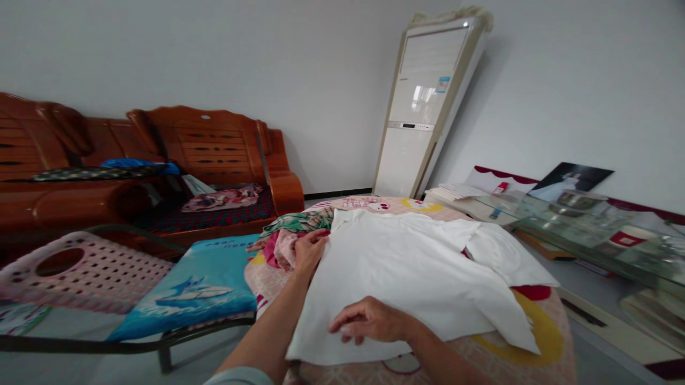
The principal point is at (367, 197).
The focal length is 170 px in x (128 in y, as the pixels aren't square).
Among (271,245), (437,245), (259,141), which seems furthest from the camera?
(259,141)

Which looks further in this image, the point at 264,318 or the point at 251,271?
the point at 251,271

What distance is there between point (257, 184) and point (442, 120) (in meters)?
1.489

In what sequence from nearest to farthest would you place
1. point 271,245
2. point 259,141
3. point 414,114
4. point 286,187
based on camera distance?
point 271,245, point 286,187, point 259,141, point 414,114

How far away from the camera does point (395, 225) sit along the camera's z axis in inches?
26.21

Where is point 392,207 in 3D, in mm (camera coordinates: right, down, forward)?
(123, 63, 836)

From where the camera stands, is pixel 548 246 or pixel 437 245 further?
pixel 548 246

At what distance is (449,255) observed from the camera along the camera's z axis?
51.6cm

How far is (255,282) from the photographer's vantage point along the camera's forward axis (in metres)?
0.403

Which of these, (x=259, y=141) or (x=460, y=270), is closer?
(x=460, y=270)

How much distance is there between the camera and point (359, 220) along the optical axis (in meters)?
0.674

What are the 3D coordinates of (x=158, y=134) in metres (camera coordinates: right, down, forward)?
(-1.203, -0.484, 0.966)

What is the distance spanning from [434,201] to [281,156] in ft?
4.085

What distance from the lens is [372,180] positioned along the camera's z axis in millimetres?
1835

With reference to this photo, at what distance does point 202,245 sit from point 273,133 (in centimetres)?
102.0

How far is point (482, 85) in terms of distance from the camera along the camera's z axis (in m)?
1.170

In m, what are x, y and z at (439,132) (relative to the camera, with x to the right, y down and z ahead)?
(0.545, -0.660, 1.280)

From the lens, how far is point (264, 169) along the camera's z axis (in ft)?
3.959

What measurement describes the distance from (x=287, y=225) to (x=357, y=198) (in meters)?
0.435

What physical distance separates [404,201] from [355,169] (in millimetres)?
1097

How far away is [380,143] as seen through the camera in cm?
159.2

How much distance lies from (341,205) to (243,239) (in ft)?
1.371

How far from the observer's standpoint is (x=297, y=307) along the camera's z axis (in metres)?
0.316
